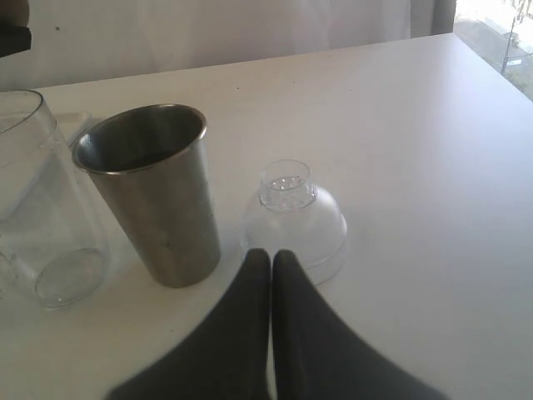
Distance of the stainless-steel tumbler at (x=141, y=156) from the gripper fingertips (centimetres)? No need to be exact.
roughly 23 cm
